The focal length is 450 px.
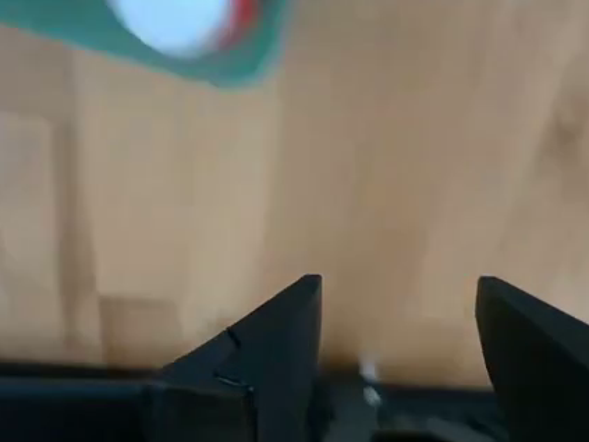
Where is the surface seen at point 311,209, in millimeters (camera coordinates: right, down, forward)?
(10, -6, 253)

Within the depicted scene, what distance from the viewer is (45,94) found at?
0.743 feet

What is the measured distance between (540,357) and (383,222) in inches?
7.40

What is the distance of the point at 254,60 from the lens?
0.705 ft

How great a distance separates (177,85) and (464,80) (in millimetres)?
140

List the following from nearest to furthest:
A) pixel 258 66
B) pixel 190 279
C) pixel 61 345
pixel 258 66, pixel 190 279, pixel 61 345

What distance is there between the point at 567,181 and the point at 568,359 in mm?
219

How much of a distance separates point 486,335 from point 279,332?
0.05m

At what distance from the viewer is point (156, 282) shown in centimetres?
27.8

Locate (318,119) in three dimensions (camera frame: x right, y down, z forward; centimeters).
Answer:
(1.2, -5.2, 22.8)

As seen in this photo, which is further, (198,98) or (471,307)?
(471,307)

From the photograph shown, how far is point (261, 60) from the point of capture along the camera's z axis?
21.5 cm

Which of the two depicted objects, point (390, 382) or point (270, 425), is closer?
point (270, 425)

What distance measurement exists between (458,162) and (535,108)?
48 millimetres

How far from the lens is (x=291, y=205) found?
25.2 centimetres

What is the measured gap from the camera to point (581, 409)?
0.06 meters

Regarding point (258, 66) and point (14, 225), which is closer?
point (258, 66)

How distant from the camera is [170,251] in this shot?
0.27 meters

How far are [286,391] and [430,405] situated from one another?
27.5cm

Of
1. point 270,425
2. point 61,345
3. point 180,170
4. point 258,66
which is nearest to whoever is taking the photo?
point 270,425

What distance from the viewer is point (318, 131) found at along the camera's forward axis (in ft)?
0.76

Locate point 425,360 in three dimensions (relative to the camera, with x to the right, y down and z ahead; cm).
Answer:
(9.2, 9.8, 30.9)

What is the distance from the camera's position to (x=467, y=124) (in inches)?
8.96
